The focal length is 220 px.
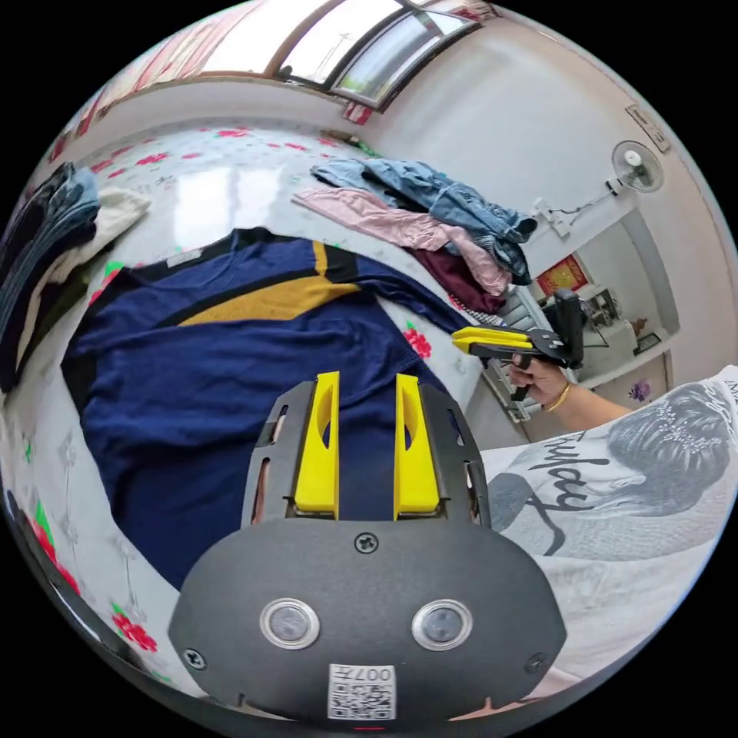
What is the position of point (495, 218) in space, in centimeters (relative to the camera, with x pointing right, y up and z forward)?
(51.2, 64.3, 66.4)

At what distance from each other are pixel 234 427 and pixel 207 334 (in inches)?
5.93

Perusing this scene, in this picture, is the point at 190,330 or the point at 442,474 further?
the point at 190,330

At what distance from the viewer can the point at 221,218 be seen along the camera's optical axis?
0.371 m

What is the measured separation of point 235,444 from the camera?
245 millimetres

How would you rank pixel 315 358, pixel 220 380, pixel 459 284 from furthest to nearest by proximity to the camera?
pixel 459 284, pixel 315 358, pixel 220 380

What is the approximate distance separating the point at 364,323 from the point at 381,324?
0.144 ft

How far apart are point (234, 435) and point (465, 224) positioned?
0.979 meters

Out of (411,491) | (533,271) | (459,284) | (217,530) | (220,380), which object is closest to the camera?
(411,491)

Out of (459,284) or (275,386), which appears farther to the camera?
(459,284)

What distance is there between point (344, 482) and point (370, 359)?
0.729ft

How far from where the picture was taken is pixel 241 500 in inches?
8.57

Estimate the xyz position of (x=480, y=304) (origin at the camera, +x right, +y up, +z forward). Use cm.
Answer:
(43.0, 27.5, 75.9)

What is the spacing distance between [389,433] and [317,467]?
30.6 centimetres

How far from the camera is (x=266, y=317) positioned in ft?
1.104

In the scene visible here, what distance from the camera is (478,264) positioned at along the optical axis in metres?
0.740

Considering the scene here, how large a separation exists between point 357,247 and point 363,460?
1.847ft

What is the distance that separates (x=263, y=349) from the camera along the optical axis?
0.309m

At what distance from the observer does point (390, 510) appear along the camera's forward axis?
0.306 m

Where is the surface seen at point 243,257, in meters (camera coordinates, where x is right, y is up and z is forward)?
(-0.261, 0.238, 0.358)

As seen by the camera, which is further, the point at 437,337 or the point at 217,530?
the point at 437,337

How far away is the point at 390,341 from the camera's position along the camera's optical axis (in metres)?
0.437

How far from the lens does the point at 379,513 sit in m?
0.296
